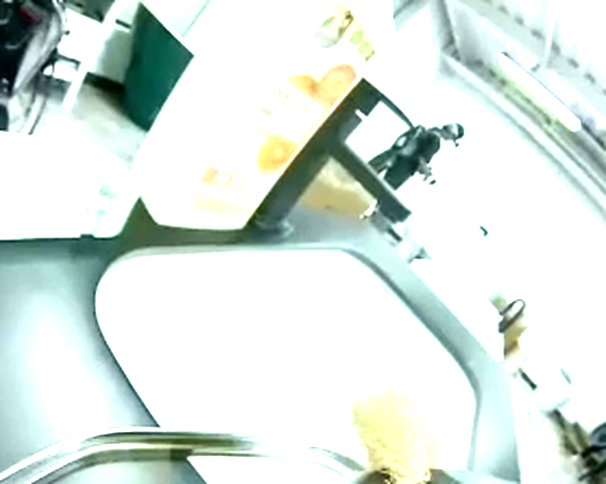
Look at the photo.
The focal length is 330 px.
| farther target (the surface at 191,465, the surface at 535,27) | the surface at 535,27 |
